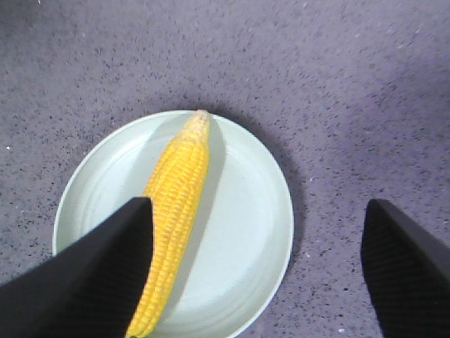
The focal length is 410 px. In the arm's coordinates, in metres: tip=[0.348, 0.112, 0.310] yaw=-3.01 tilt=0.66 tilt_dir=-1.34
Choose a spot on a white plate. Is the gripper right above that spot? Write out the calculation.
White plate: at (234, 265)
Where the gripper would land: (273, 242)
Error right in the picture: about -0.033 m
Error up in the picture: about -0.019 m
Picture right, in the arm's axes = (cos(yaw), sin(yaw)) = (cos(-3.01), sin(-3.01)) = (-0.991, -0.131)
Picture up, in the arm's axes = (-sin(yaw), cos(yaw)) = (0.131, -0.991)
Move = error right * picture right + error up * picture up = -0.033 * (-0.991, -0.131) + (-0.019) * (0.131, -0.991) = (0.030, 0.023) m
Target = tip + move = (0.348, 0.112) + (0.030, 0.023) = (0.378, 0.135) m
Distance to move = sqrt(0.030^2 + 0.023^2) = 0.038 m
Lined up (within 0.02 m)? 0.038 >= 0.02, so no
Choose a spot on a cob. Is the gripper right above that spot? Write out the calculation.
Cob: at (175, 186)
Where the gripper would land: (273, 242)
Error right in the picture: about -0.077 m
Error up in the picture: about 0.041 m
Picture right, in the arm's axes = (cos(yaw), sin(yaw)) = (cos(-3.01), sin(-3.01)) = (-0.991, -0.131)
Picture up, in the arm's axes = (-sin(yaw), cos(yaw)) = (0.131, -0.991)
Move = error right * picture right + error up * picture up = -0.077 * (-0.991, -0.131) + 0.041 * (0.131, -0.991) = (0.082, -0.031) m
Target = tip + move = (0.348, 0.112) + (0.082, -0.031) = (0.430, 0.081) m
Distance to move = sqrt(0.082^2 + (-0.031)^2) = 0.088 m
Lined up (within 0.02 m)? 0.088 >= 0.02, so no
